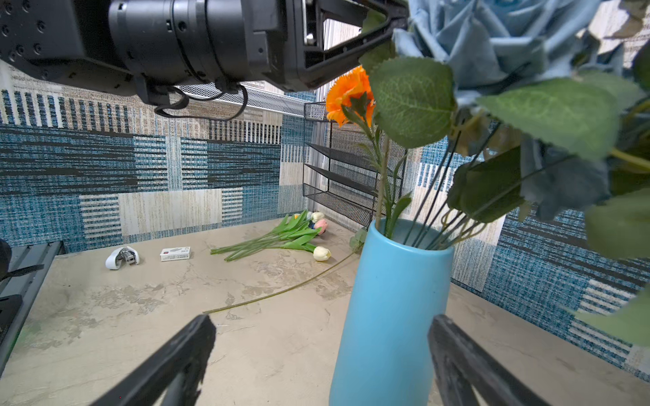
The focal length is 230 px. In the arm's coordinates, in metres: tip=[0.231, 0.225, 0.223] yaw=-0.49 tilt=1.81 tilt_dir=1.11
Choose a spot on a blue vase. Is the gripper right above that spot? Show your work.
Blue vase: pixel (390, 298)
Spot straight below the gripper: below the image
Gap right in the image: about 0.061 m
Gap up in the image: about 0.080 m
Image right, in the arm's axes = (cos(yaw), sin(yaw)) = (cos(-0.49), sin(-0.49)) = (0.882, -0.471)
Image up, in the arm's axes = (-sin(yaw), cos(yaw)) = (0.471, 0.882)
Move = gap right * image right + gap up * image up = 0.061 * (0.882, -0.471) + 0.080 * (0.471, 0.882) = (0.091, 0.042) m
Target = tip + move = (0.231, 0.225) + (0.091, 0.042) = (0.322, 0.267) m
Distance to move = sqrt(0.091^2 + 0.042^2) = 0.100 m
Lined up (within 0.02 m)? 0.100 >= 0.02, so no
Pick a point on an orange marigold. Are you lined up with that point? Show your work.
Orange marigold: pixel (348, 93)
Spot straight below the gripper: below the image
Gap right in the image: about 0.017 m
Gap up in the image: about 0.174 m
Image right, in the arm's axes = (cos(yaw), sin(yaw)) = (cos(-0.49), sin(-0.49)) = (0.882, -0.471)
Image up, in the arm's axes = (-sin(yaw), cos(yaw)) = (0.471, 0.882)
Move = gap right * image right + gap up * image up = 0.017 * (0.882, -0.471) + 0.174 * (0.471, 0.882) = (0.097, 0.145) m
Target = tip + move = (0.231, 0.225) + (0.097, 0.145) = (0.328, 0.370) m
Distance to move = sqrt(0.097^2 + 0.145^2) = 0.174 m
Lined up (within 0.02 m)? 0.174 >= 0.02, so no
